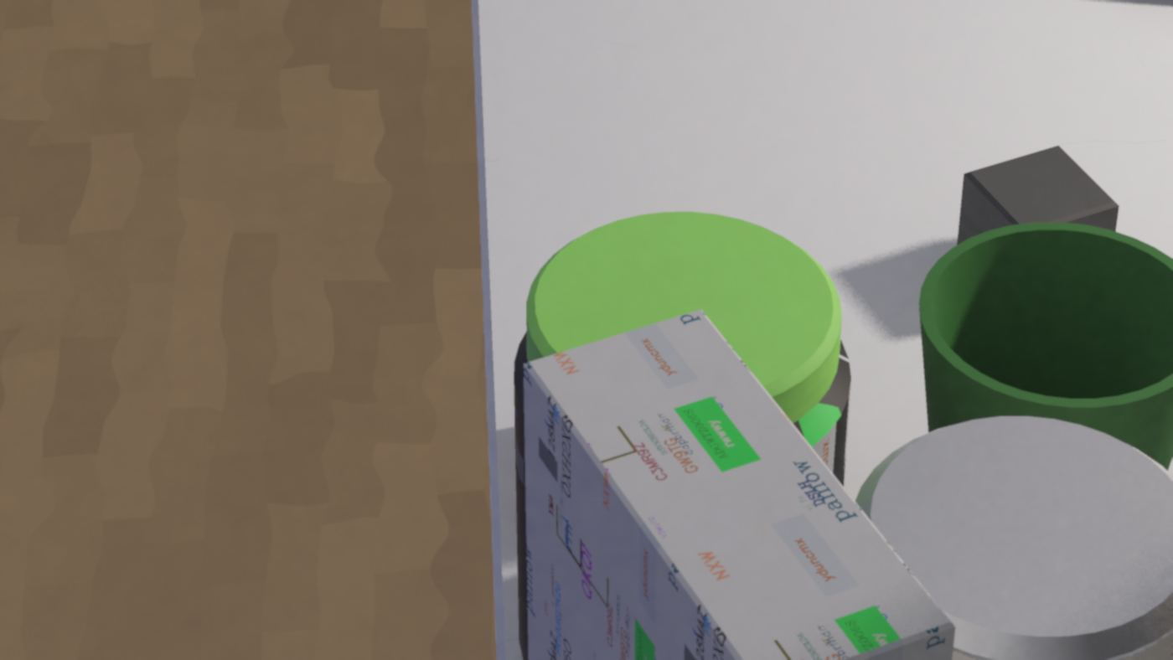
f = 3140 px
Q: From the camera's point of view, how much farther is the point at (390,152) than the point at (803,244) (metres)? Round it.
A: 1.3
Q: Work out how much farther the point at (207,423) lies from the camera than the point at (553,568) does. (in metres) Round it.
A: 1.3
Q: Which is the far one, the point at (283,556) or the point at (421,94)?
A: point at (421,94)
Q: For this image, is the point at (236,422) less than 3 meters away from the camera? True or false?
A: True
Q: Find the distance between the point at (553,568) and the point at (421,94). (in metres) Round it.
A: 1.6
